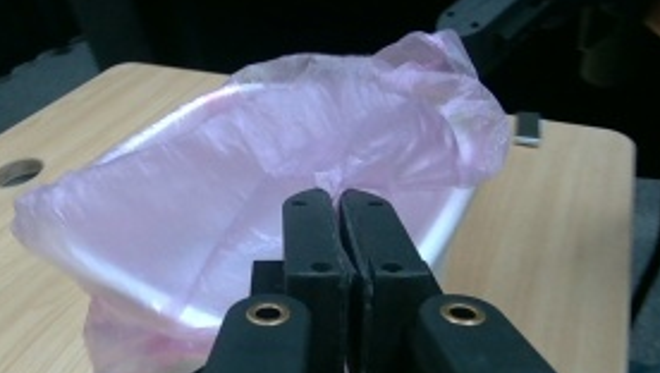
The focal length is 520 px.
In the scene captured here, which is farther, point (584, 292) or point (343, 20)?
point (343, 20)

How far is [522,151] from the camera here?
0.469 metres

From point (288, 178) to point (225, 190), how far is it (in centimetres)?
1.7

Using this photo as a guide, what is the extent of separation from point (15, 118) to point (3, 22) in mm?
518

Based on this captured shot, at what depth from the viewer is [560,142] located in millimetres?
481

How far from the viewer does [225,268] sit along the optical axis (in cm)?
12.8

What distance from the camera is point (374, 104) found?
0.517 feet

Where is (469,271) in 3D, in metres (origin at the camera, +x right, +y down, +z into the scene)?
(0.094, 0.058, 0.354)

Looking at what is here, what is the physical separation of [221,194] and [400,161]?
0.168 feet

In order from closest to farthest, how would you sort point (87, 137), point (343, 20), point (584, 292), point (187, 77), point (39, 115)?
point (584, 292), point (87, 137), point (39, 115), point (187, 77), point (343, 20)

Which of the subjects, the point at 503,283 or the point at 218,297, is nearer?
the point at 218,297

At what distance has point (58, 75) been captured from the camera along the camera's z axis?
2.253 meters

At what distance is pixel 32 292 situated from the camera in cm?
34.7

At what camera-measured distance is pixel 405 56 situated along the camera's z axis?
18.7 cm

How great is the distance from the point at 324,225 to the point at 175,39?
5.143ft

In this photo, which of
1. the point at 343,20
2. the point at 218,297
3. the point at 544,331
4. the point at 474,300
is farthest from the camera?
the point at 343,20

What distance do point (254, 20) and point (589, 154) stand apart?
3.616ft

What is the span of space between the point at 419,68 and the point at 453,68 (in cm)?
1.1

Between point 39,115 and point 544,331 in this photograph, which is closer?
point 544,331

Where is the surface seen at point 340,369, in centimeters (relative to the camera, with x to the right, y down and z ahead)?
(0.2, 3.0, 8.3)

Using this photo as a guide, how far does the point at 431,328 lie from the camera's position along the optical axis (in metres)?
0.071

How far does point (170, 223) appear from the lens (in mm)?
137

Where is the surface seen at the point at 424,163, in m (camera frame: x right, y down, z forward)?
(0.027, -0.006, 0.152)
